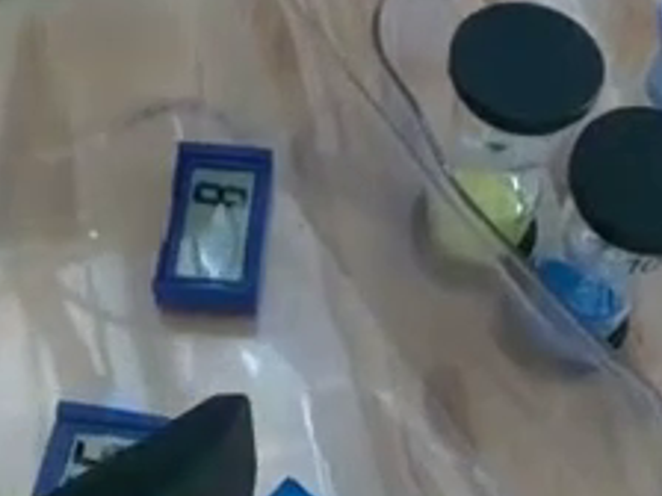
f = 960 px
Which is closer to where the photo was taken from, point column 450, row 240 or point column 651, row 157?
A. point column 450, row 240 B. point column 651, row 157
B
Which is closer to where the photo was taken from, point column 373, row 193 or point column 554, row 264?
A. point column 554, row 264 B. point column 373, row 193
A
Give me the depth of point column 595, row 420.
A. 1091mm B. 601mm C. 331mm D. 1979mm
C
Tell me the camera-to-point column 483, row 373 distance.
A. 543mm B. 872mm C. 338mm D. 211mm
C
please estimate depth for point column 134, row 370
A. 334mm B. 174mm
A
